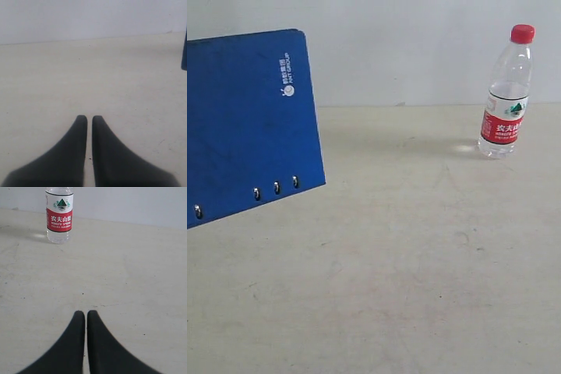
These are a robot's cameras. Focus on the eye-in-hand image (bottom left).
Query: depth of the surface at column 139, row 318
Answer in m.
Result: about 0.342m
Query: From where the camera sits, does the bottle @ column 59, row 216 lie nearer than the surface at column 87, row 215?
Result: yes
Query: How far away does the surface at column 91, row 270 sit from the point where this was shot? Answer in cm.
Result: about 42.8cm
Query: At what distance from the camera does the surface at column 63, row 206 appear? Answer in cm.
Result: about 42.8cm
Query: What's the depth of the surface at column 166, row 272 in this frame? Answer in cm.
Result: about 45.9cm
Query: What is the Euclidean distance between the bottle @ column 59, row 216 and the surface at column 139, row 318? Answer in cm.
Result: about 28.5cm
